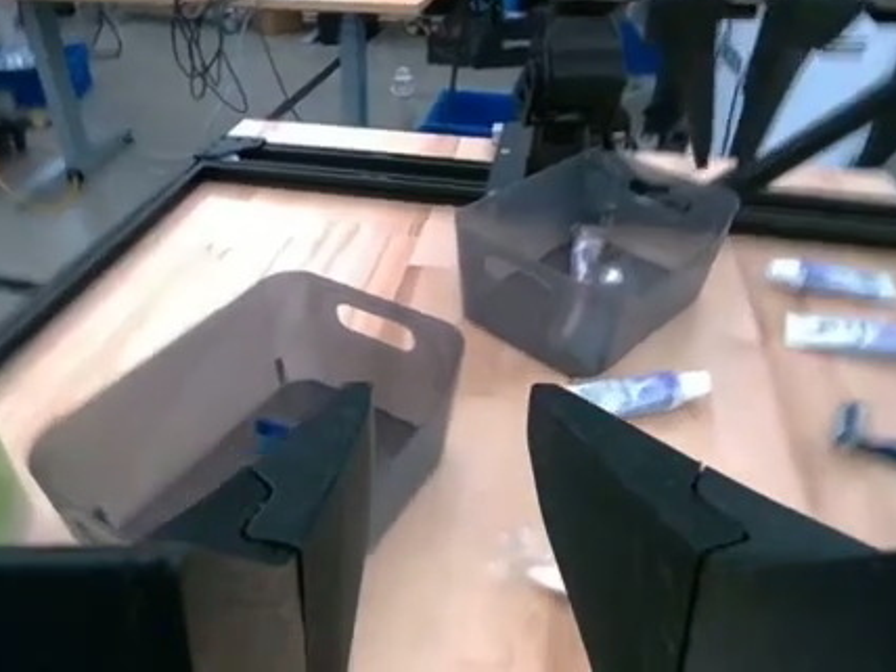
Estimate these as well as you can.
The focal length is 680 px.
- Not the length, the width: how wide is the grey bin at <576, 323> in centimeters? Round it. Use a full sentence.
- The width of the grey bin at <576, 323> is 18 centimetres.
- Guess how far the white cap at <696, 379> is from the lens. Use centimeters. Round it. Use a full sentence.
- The distance between the lens and the white cap at <696, 379> is 43 centimetres.
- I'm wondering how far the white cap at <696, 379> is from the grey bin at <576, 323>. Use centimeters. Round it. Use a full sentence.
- The distance separating the grey bin at <576, 323> and the white cap at <696, 379> is roughly 8 centimetres.
